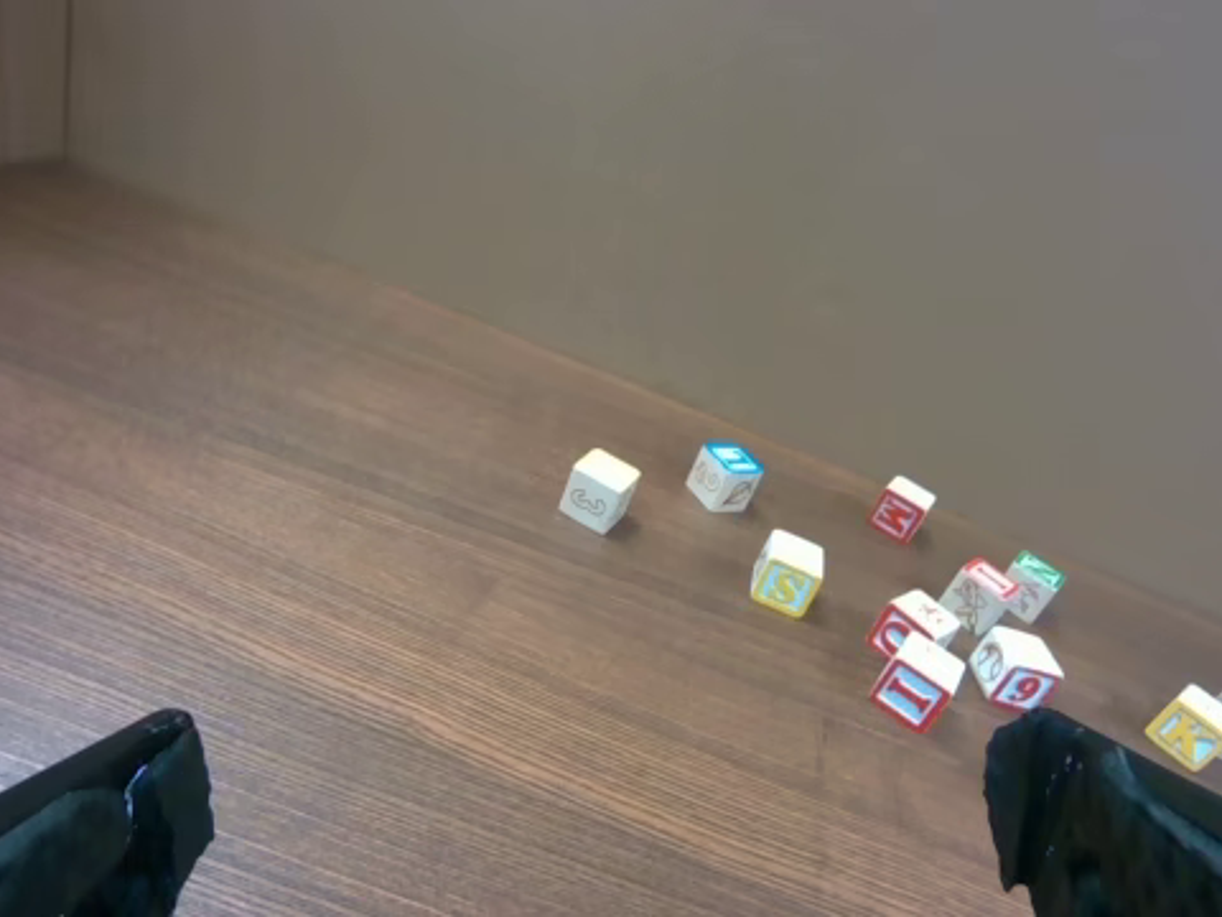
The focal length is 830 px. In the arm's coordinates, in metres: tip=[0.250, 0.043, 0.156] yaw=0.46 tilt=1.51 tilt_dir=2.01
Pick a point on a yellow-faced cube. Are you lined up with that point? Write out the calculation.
Yellow-faced cube: at (790, 571)
Going straight down, the gripper lands: below the image
Offset right in the image: about 0.150 m
Offset up in the image: about 0.280 m
Image right, in the arm's axes = (cos(yaw), sin(yaw)) = (cos(0.46), sin(0.46)) = (0.896, 0.444)
Image up, in the arm's axes = (-sin(yaw), cos(yaw)) = (-0.444, 0.896)
Move = offset right * image right + offset up * image up = 0.150 * (0.896, 0.444) + 0.280 * (-0.444, 0.896) = (0.010, 0.317) m
Target = tip + move = (0.250, 0.043) + (0.010, 0.317) = (0.260, 0.360) m
Distance to move = sqrt(0.010^2 + 0.317^2) = 0.317 m
Lined up (within 0.02 m)? 0.317 >= 0.02, so no
